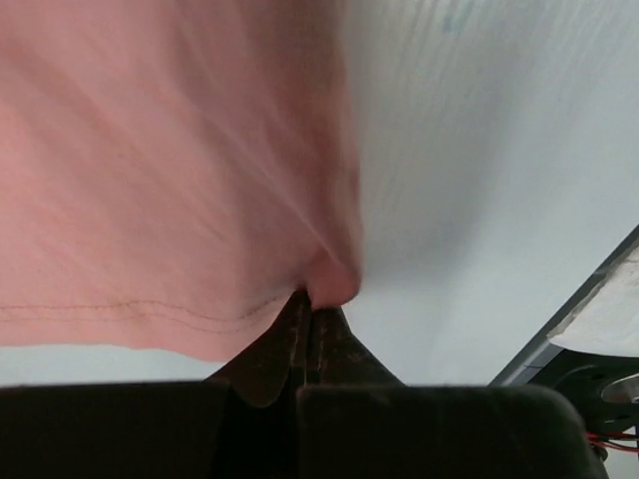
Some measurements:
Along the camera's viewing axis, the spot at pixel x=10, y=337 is 172 mm out.
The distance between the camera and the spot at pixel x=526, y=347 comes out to 184 mm.
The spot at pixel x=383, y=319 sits 165 mm from the camera.
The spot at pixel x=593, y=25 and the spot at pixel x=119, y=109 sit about 101 mm from each other.
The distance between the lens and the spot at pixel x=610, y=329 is 168 mm.
